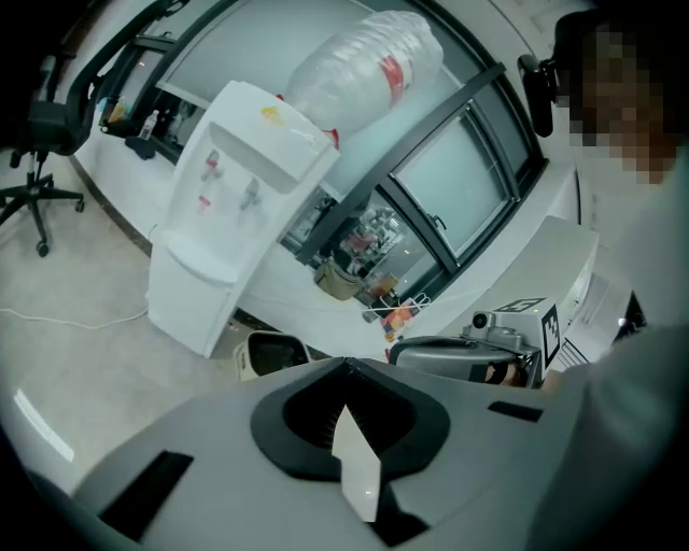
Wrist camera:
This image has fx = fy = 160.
[request] Give me the depth of the spot at pixel x=223, y=313.
[reply] The depth is 405 mm.
[request] The spot at pixel x=325, y=187 further away than the spot at pixel x=472, y=258? Reply YES or NO.
[reply] NO
[request] What is the range offset of the spot at pixel x=295, y=270 behind the spot at pixel x=340, y=137?
[reply] 442 mm more distance.
[request] Is the spot at pixel x=453, y=280 located more distant from the camera compared to the spot at pixel x=459, y=188? Reply YES or NO.
[reply] YES
[request] How distant is the spot at pixel x=459, y=188 from the spot at pixel x=295, y=270?
[reply] Estimated: 1189 mm.
[request] Please compute the straight-line distance between the spot at pixel x=453, y=280 and the spot at pixel x=340, y=137.
[reply] I get 1200 mm.
